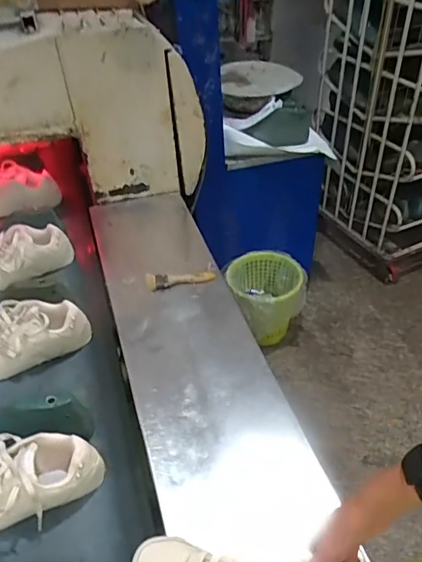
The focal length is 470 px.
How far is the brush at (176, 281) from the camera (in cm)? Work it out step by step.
Edges: (146, 282), (214, 280)
Actual size across the view ≈ 14.2 cm
Apparent size = √((214 - 146)² + (282 - 280)²) = 68 px
Distance = focal length × actual size / apparent size = 470 × 14.2 / 68 = 98.1 cm
